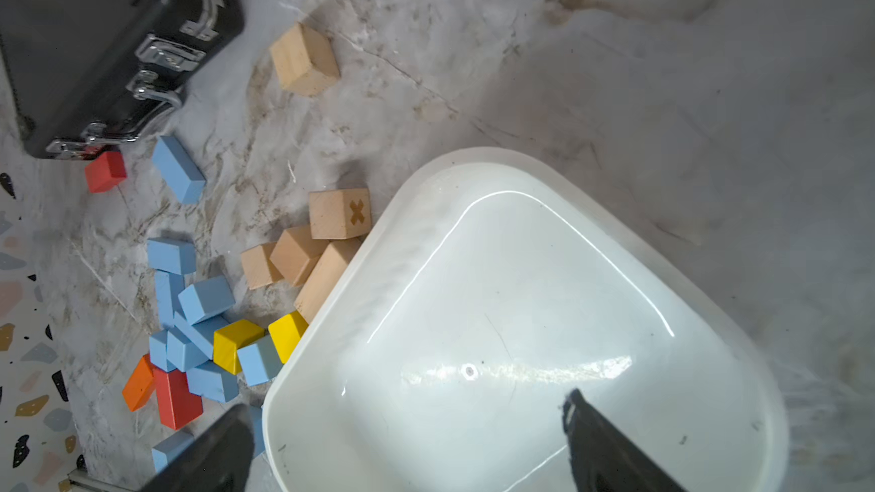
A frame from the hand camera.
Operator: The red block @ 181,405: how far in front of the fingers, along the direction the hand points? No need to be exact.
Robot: Approximately 18 centimeters
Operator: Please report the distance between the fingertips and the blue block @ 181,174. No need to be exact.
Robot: Approximately 32 centimeters
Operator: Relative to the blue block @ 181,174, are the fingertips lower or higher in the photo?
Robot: Lower
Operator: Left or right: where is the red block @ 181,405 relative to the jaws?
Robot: Left
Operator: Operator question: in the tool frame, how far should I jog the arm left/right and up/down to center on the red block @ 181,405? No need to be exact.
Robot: 25 centimeters to the left and 23 centimeters down
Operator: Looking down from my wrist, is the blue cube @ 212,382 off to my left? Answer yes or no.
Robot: Yes
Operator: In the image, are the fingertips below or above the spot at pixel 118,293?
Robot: Below
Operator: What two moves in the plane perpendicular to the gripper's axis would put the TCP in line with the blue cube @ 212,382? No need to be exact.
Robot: 20 centimeters to the left and 19 centimeters down
